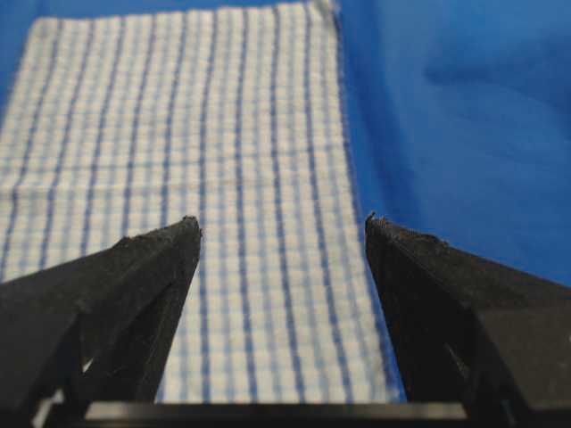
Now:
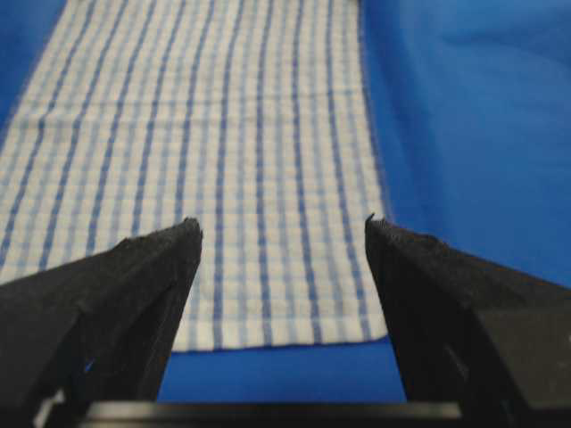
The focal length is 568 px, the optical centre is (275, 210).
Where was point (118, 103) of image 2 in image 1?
[92, 167]
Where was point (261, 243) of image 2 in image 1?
[247, 329]
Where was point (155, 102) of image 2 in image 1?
[131, 165]
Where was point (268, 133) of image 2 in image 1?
[249, 198]
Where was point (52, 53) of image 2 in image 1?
[18, 106]
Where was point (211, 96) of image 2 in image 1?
[188, 156]
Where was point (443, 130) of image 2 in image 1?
[426, 191]
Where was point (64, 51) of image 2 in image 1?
[31, 102]
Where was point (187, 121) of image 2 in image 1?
[165, 186]
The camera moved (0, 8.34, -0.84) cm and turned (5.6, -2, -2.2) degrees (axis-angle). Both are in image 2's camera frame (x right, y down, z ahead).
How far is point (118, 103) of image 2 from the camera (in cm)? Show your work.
Same point in image 1: (92, 167)
Lens distortion: small
With the camera's turn undone = (92, 167) rotated by (-5.6, 2, 2.2) degrees = (115, 216)
Parallax in y = 216 − 103 = 113 px
Pixels from centre = 216 − 210 = 6 px
Depth = (focal length × move down − pixels from centre × move ahead) ÷ parallax = (568 × 8.34 − 6 × (-0.84)) ÷ 113 = (4737.12 − (-5.04)) ÷ 113 = 4742.16 ÷ 113 = 42.0 cm
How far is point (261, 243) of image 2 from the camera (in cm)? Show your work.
Same point in image 1: (247, 329)
Lens distortion: small
With the camera's turn undone = (247, 329) rotated by (-5.6, 2, 2.2) degrees = (261, 387)
Parallax in y = 387 − 243 = 144 px
Pixels from centre = 387 − 210 = 177 px
Depth = (focal length × move down − pixels from centre × move ahead) ÷ parallax = (568 × 8.34 − 177 × (-0.84)) ÷ 144 = (4737.12 − (-148.68)) ÷ 144 = 4885.8 ÷ 144 = 33.9 cm
